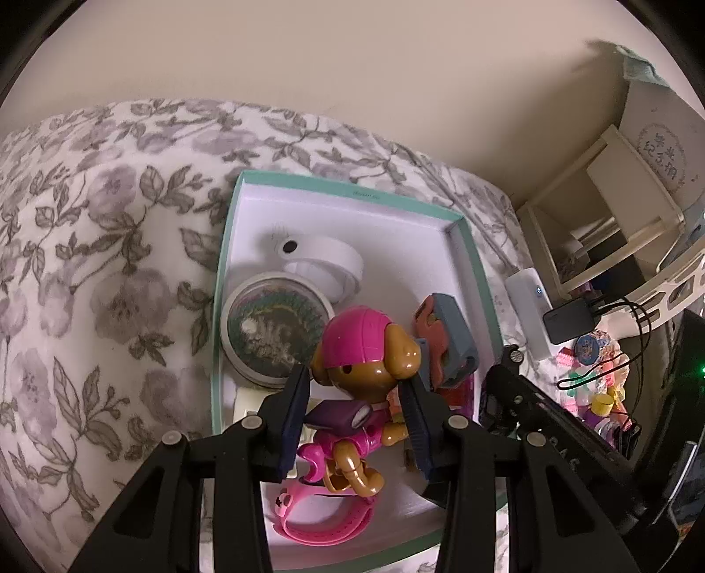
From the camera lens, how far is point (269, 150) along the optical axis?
24.6cm

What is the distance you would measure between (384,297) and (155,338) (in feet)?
0.59

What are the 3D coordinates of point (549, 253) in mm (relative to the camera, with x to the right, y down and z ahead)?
(361, -90, 391)

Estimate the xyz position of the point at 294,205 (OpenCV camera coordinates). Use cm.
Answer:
(-5.1, -8.7, 22.5)

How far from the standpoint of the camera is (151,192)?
0.18 metres

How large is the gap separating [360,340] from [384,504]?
0.14m

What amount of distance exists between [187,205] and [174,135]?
121 mm

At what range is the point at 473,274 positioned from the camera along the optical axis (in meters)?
0.26

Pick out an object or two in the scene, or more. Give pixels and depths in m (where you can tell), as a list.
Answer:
- round clear-lidded tin (275, 327)
- white ring-shaped case (321, 265)
- box (353, 190): 0.227 m
- flowered bedspread (88, 265)
- toy dog (361, 357): 0.100 m
- pink wristband (326, 525): 0.136 m

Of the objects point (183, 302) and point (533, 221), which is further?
point (533, 221)

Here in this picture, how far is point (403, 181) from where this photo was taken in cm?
30.5

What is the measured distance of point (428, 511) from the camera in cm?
16.3

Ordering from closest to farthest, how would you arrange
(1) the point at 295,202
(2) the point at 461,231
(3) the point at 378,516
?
(3) the point at 378,516 < (1) the point at 295,202 < (2) the point at 461,231

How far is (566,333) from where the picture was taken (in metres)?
0.24

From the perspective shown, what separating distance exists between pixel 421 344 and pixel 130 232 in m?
0.25

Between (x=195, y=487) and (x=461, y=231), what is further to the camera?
(x=461, y=231)

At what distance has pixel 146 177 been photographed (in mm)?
183

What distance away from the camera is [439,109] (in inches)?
12.02
